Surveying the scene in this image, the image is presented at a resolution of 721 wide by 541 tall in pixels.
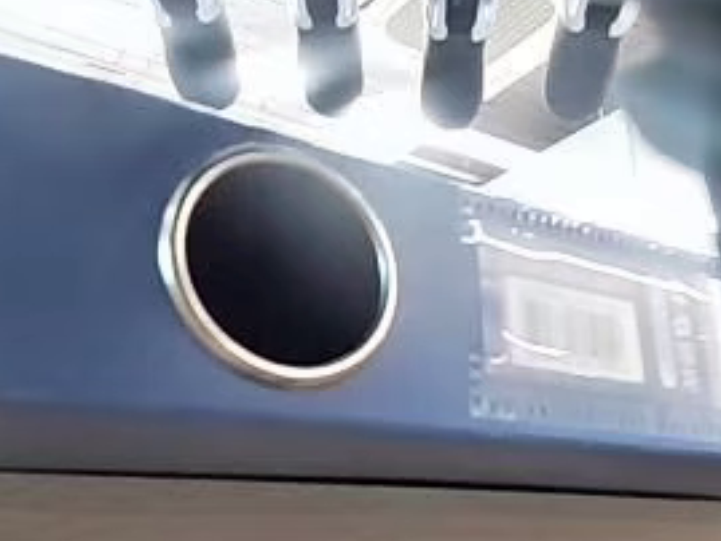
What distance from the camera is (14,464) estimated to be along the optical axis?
7.8cm

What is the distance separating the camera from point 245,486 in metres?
0.099

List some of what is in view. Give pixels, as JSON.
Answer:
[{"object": "white label", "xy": [593, 349]}]

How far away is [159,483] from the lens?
0.092 m

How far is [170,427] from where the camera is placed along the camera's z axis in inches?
3.23

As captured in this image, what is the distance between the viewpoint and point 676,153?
0.226ft
